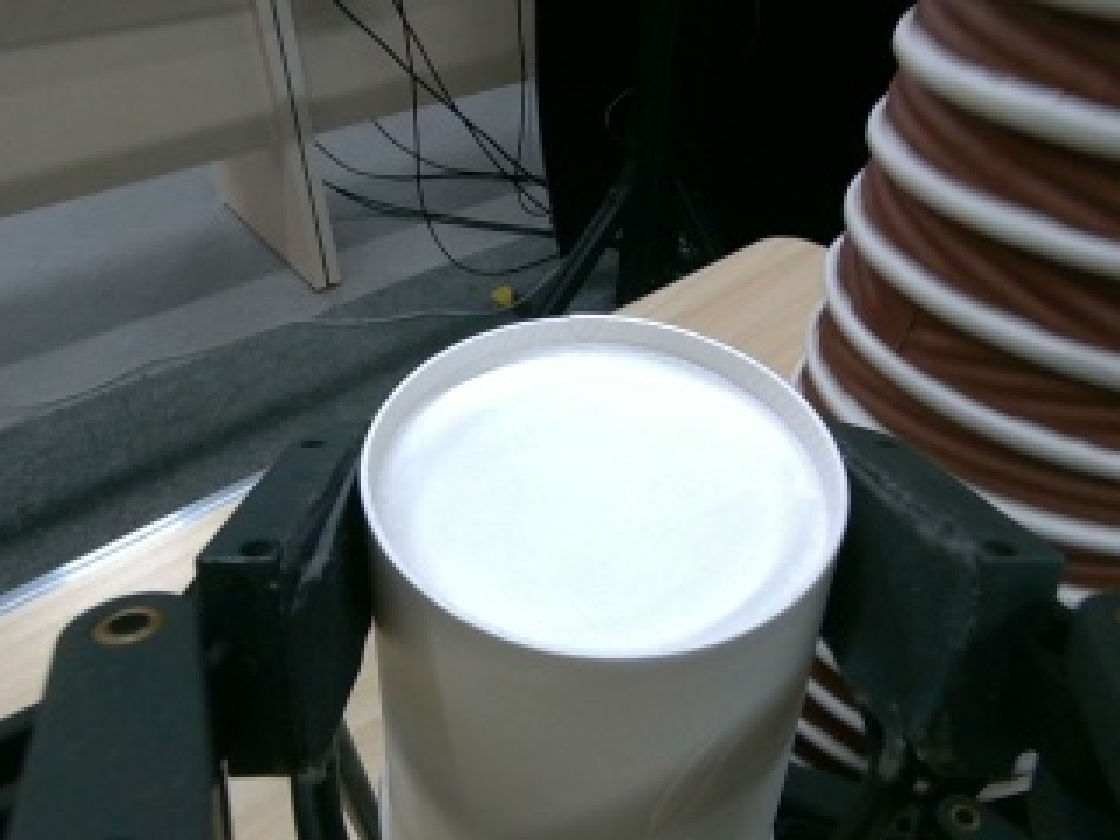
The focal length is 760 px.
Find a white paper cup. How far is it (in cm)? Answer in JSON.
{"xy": [603, 484], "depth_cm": 8.6}
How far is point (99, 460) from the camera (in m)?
1.206
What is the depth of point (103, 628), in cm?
6.5
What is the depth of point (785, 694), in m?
0.081
